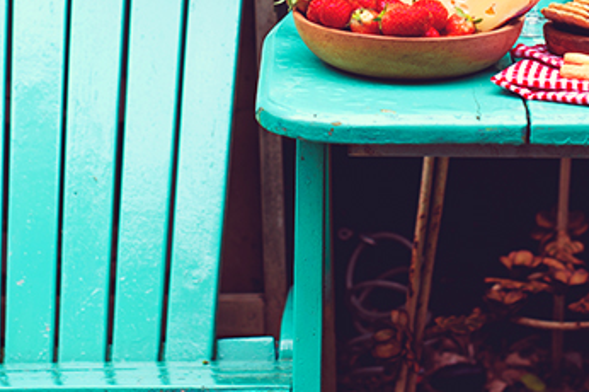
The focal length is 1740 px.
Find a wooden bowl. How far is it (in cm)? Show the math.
Pixel: (407, 51)
Endpoints: (305, 45), (508, 51)
Size in the image = sqrt((508 - 305)^2 + (51 - 45)^2) = 203 px
True size: about 17.5 cm
Distance from the camera = focal length * true size / size in the image = 1740 * 17.5 / 203 = 150.0 cm
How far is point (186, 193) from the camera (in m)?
1.94
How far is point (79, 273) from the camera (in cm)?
191.3
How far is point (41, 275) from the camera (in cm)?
191.2
